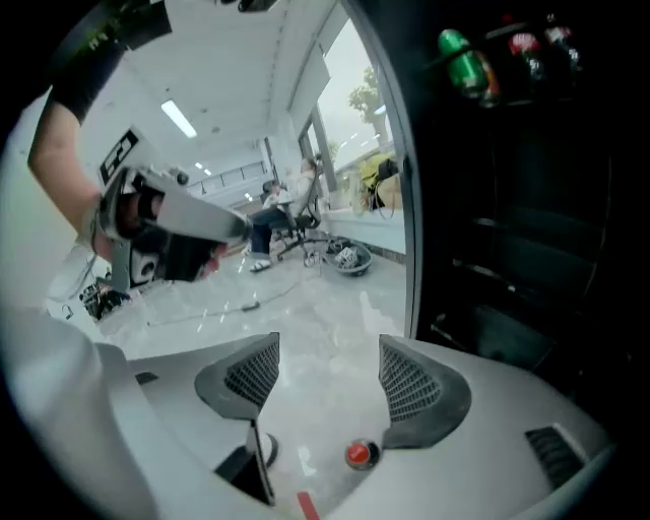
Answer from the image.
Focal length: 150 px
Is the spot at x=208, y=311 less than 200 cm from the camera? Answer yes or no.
yes
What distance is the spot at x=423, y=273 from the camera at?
23.0 cm
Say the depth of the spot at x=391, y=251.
112.3 cm
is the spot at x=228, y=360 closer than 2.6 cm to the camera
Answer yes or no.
no
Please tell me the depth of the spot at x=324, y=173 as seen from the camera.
208.9 cm
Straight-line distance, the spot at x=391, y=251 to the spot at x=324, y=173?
164.0 cm
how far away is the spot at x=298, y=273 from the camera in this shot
137.3 cm
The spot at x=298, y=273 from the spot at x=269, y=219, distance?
66.0 cm
